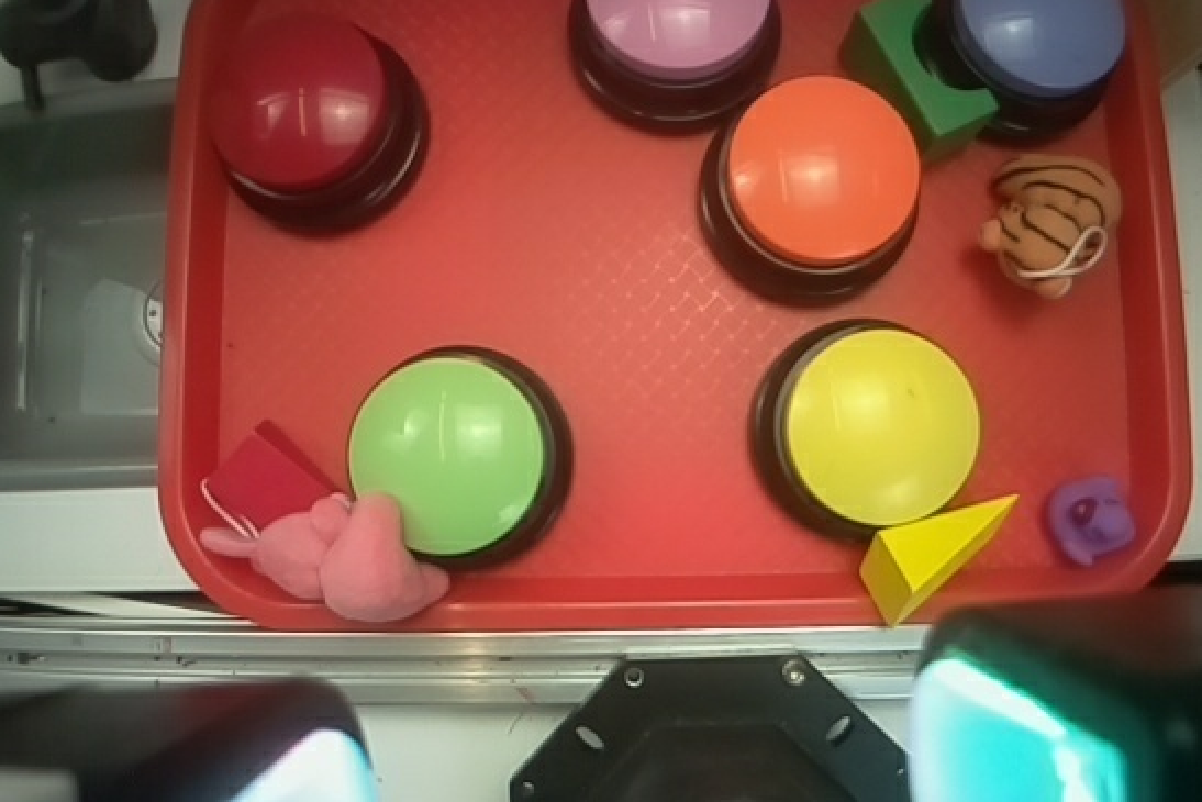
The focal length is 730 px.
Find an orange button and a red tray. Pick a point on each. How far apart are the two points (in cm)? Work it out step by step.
Orange button: pixel (820, 170), depth ≈ 26.4 cm
Red tray: pixel (642, 565), depth ≈ 29.5 cm
Difference in the image plane ≈ 16.3 cm
Depth difference = 29.5 - 26.4 = 3.1 cm
Total distance = √(difference in the image plane² + depth difference²) = √(16.3² + 3.1²) = 16.6 cm
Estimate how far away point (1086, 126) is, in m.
0.304
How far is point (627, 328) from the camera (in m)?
0.299
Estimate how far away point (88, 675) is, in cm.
29.4
